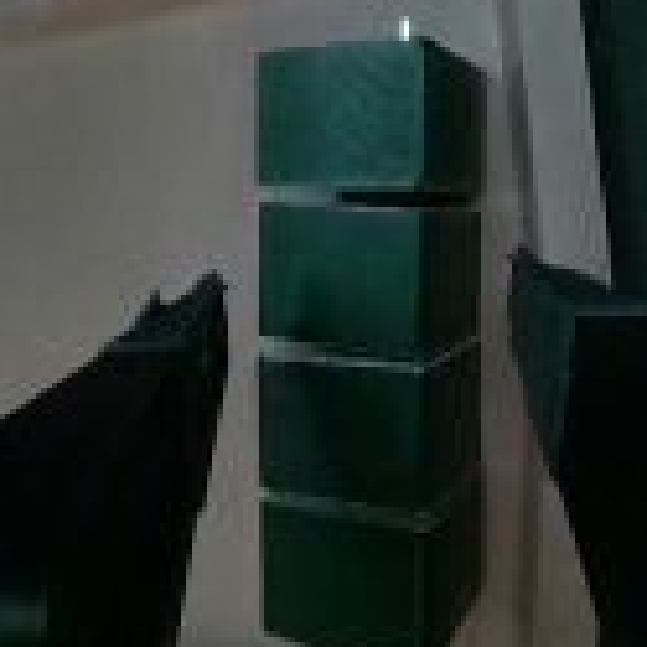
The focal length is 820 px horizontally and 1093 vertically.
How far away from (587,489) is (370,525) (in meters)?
0.050

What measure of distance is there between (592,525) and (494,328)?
6.8 cm

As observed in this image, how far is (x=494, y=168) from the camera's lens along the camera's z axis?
18.4 cm

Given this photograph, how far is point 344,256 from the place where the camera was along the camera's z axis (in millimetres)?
159

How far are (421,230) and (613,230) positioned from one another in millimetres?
51

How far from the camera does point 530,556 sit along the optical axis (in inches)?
7.25

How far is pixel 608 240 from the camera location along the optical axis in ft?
0.565

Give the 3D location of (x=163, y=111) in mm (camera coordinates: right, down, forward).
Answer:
(-43, -43, 217)

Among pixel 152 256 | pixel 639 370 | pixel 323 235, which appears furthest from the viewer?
pixel 152 256

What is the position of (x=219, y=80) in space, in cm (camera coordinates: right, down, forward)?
(-2.7, -4.8, 20.8)

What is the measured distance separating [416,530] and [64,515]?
3.46 inches

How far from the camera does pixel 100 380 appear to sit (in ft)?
0.351

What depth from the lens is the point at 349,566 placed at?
16.3cm

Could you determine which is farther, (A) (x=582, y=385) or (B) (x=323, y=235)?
(B) (x=323, y=235)

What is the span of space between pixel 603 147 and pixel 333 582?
0.296 feet

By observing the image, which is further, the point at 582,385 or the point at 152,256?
the point at 152,256

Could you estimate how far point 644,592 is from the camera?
4.42 inches

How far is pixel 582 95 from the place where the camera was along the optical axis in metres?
0.170

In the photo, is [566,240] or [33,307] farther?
[33,307]

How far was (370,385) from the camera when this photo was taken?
0.518 feet

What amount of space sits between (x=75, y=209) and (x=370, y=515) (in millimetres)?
121

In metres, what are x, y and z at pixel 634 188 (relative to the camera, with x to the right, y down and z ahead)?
(0.068, -0.022, 0.175)

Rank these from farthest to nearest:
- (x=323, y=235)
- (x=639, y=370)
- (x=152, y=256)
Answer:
1. (x=152, y=256)
2. (x=323, y=235)
3. (x=639, y=370)
